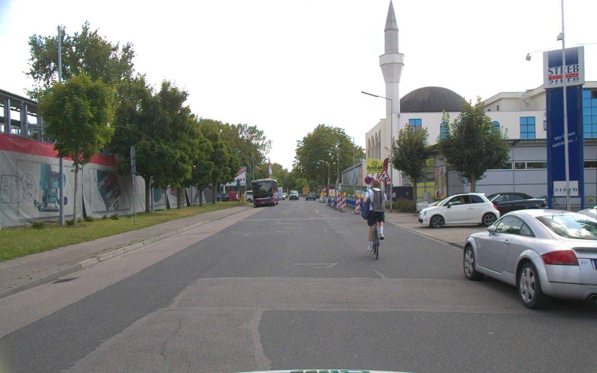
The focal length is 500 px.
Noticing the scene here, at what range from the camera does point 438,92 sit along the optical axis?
256 feet

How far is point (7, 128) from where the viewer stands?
78.9 feet

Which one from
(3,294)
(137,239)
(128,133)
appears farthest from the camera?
(128,133)

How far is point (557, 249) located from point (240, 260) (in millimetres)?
7242

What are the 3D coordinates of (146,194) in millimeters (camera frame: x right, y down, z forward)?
(-11223, 731, 35996)

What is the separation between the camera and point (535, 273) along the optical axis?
23.5ft

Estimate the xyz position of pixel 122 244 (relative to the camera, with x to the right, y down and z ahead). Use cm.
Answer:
(-630, 203, 1747)

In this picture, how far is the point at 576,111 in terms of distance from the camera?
16.7 m

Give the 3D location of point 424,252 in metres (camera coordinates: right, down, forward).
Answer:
(3.24, 1.77, 13.42)

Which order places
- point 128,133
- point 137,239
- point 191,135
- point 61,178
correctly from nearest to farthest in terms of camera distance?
point 137,239 < point 61,178 < point 128,133 < point 191,135

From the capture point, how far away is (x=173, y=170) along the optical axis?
34.2 meters

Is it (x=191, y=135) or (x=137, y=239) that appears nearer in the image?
(x=137, y=239)

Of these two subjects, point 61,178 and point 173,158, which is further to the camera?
point 173,158

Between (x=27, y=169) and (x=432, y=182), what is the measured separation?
34091 millimetres

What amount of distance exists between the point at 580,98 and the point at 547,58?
5.52 ft

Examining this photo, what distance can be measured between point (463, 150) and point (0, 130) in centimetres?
2520

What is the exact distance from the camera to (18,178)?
902 inches

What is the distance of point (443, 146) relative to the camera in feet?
100

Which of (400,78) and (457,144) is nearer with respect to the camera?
(457,144)

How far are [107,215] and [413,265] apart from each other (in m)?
26.2

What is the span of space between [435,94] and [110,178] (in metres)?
56.2

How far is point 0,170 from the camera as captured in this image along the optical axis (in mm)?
21595

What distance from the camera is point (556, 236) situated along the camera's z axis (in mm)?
7187
